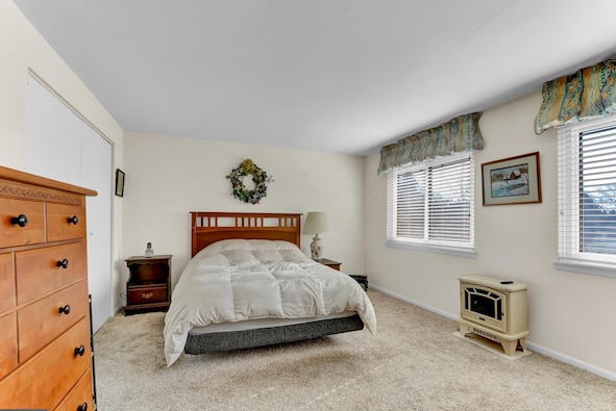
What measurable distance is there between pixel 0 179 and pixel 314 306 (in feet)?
6.95

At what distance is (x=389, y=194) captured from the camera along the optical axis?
4.65m

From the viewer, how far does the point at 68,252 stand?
110cm

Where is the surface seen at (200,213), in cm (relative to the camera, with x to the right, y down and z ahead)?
(-154, 12, 416)

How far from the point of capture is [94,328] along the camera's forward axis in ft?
9.42

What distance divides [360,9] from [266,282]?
2.04 meters

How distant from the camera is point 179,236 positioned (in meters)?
4.08

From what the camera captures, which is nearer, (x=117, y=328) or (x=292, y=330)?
(x=292, y=330)

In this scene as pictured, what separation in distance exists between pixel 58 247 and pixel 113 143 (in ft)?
9.59

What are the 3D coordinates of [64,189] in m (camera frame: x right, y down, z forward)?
(-0.88, -0.06, 1.06)

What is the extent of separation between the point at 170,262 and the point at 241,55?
9.20ft

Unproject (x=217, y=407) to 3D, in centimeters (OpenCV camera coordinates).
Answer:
(-56, 125, 177)

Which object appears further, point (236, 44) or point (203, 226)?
point (203, 226)

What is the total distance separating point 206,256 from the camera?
11.5ft

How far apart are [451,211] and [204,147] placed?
11.4 feet

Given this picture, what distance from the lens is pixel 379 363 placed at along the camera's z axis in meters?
2.32

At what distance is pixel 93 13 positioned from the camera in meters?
1.68

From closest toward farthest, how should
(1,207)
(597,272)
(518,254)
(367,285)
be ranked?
(1,207), (597,272), (518,254), (367,285)

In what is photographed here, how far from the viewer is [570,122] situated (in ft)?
7.57

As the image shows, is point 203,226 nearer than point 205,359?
No

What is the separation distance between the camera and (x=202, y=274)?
2674 millimetres

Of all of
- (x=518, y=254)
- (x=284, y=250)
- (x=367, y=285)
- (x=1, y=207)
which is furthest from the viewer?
(x=367, y=285)

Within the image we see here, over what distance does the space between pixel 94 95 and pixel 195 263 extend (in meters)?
1.91
